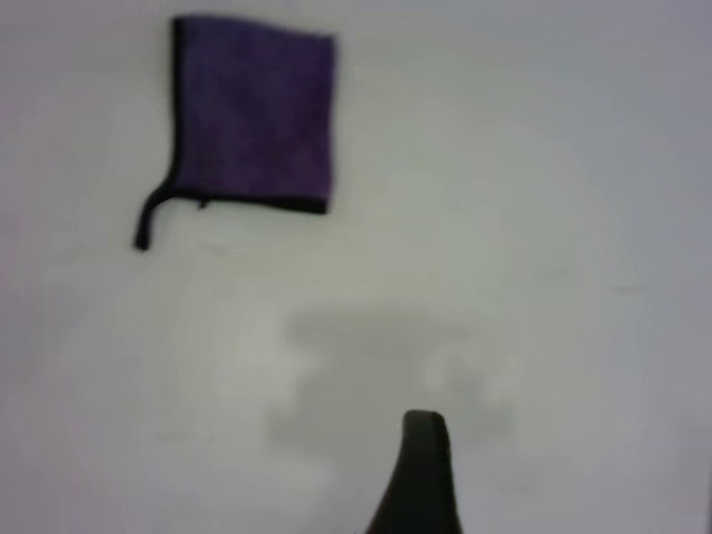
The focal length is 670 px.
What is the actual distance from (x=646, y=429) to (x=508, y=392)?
102mm

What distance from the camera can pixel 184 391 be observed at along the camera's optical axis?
44.2 centimetres

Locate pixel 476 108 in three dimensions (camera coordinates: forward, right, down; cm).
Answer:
(49.1, 9.2, -11.9)

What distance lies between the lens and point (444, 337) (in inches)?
18.37

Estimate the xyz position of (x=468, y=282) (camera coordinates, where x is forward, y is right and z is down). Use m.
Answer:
(0.474, 0.083, 0.006)

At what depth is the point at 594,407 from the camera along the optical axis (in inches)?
18.65

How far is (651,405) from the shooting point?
0.479 metres

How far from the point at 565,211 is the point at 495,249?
6.0cm

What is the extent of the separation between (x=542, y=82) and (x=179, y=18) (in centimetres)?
26.1

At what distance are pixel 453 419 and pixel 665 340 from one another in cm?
16.5

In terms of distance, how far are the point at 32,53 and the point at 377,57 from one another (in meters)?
0.234

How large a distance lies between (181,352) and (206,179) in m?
0.115

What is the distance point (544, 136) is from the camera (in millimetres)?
495

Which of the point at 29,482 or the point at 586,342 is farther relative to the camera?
the point at 586,342

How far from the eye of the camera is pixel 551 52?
19.86 inches

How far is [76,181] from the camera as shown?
0.448 meters

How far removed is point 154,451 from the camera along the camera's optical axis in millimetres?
436

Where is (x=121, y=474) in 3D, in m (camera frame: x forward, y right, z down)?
(0.432, -0.144, 0.128)

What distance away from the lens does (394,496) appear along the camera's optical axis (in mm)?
95

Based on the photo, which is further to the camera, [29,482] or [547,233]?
[547,233]
